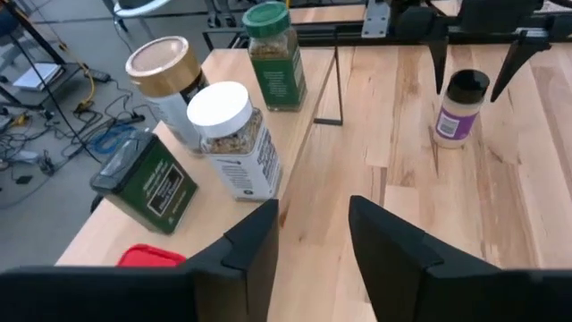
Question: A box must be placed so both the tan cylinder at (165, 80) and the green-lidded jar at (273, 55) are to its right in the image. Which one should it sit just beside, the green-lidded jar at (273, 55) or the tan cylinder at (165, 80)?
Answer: The tan cylinder

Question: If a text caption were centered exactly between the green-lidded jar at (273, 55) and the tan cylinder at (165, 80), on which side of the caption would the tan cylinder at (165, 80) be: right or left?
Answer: Left

